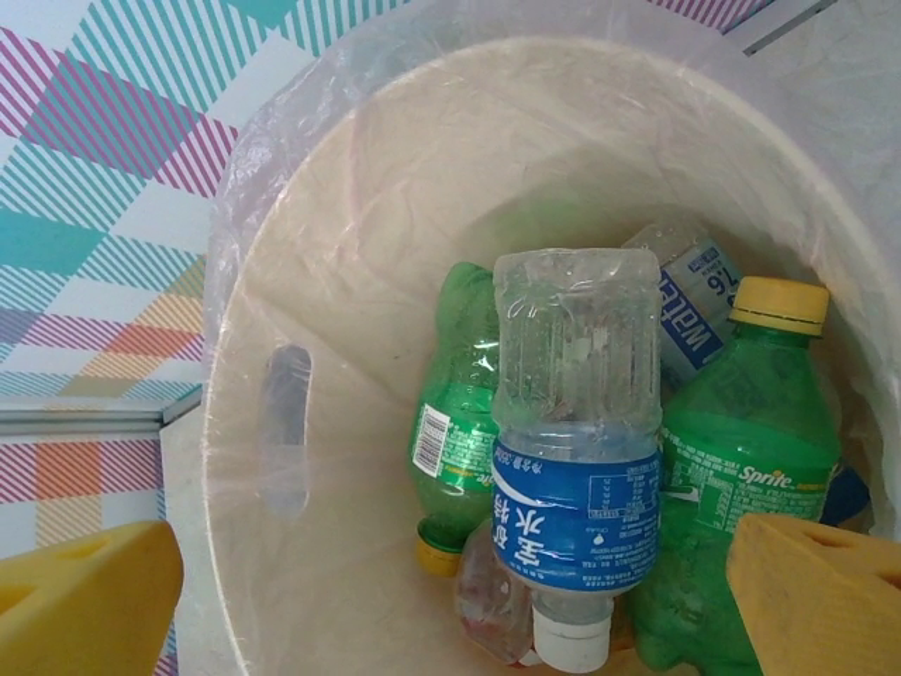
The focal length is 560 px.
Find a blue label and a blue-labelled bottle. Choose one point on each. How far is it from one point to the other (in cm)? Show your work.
Blue label: pixel (577, 524), depth ~ 18.8 cm
Blue-labelled bottle: pixel (577, 400), depth ~ 19.3 cm
Offset in the image plane ~ 4.2 cm
Depth offset = 19.3 - 18.8 = 0.5 cm
Straight-line distance = sqrt(offset in the image plane**2 + depth offset**2) = sqrt(4.2**2 + 0.5**2) = 4.2 cm
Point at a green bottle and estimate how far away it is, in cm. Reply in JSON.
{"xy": [455, 430], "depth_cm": 25.4}
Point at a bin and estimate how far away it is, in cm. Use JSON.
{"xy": [476, 133], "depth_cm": 22.6}
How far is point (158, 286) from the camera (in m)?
0.596
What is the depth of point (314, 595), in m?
0.259
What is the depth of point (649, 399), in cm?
19.6
